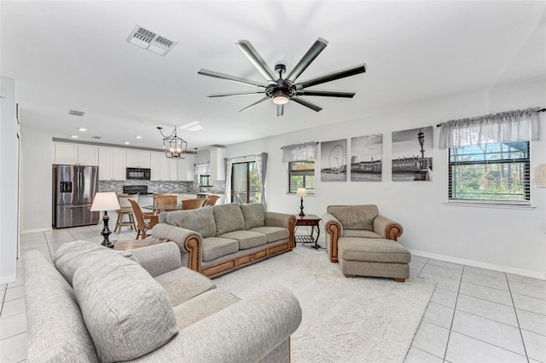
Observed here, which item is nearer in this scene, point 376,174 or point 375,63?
point 375,63

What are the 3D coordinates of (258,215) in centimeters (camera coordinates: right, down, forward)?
(-26, 62, 423)

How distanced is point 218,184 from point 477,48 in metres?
7.21

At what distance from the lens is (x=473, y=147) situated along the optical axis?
11.3 feet

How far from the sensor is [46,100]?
3682 mm

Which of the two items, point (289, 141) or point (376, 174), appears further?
point (289, 141)

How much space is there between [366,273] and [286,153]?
3.69 m

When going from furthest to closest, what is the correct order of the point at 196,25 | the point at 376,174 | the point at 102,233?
the point at 376,174 > the point at 102,233 > the point at 196,25

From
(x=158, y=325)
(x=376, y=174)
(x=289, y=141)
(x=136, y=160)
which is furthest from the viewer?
(x=136, y=160)

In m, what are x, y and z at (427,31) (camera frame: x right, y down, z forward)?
(1.39, -1.35, 2.06)

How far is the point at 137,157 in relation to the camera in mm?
7828

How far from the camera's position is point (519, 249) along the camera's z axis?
310 centimetres

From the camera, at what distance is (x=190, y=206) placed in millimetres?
4922

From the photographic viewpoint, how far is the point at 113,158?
7312 mm

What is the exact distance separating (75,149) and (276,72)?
6.99m

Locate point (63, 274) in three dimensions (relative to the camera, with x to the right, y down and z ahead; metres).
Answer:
(-1.18, 0.52, 1.29)

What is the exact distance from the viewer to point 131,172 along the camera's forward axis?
7.64 m

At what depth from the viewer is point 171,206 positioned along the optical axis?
4.80 meters

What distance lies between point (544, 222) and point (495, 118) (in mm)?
1503

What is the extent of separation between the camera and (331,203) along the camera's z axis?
16.8ft

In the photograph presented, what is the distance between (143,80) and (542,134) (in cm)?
522

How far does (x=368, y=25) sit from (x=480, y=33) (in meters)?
1.07

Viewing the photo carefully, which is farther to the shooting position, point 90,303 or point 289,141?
point 289,141
